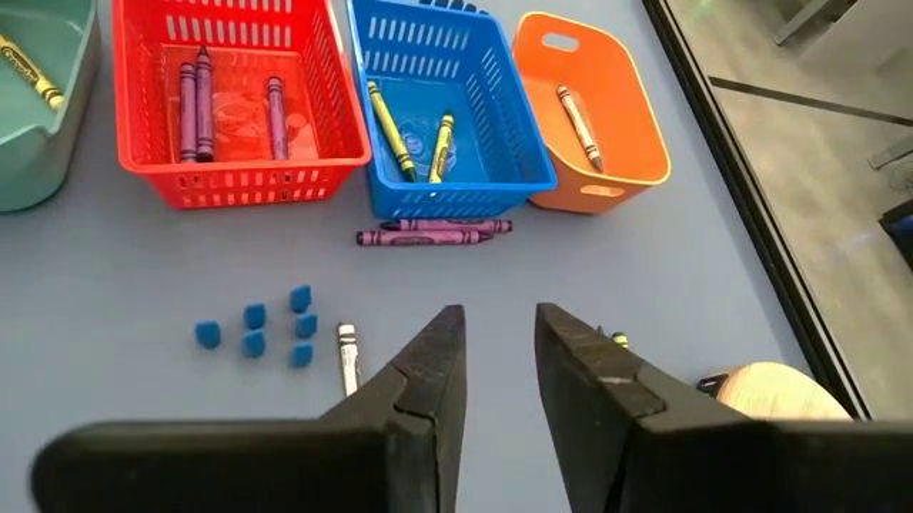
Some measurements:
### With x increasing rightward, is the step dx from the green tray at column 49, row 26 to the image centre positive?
yes

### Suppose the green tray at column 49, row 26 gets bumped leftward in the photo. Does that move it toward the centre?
no

